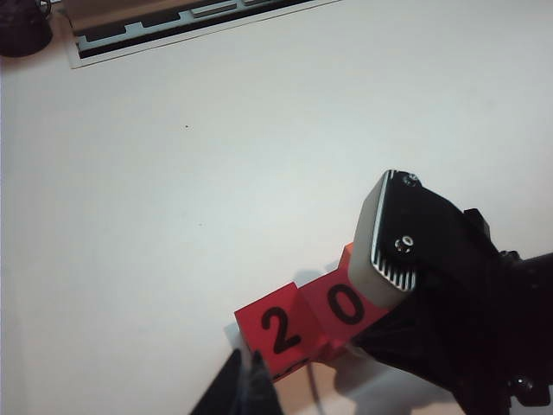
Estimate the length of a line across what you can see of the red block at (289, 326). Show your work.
Actual size ≈ 5.0 cm
Edge pixels: (251, 349), (312, 313)
Size in pixels = sqrt((312 - 251)^2 + (349 - 313)^2) = 71 px
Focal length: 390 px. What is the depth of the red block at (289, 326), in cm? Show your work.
Distance = focal length * actual size / size in pixels = 390 * 5.0 / 71 = 27.5 cm
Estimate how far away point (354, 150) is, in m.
0.433
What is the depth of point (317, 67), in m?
0.508
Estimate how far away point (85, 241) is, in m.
0.371
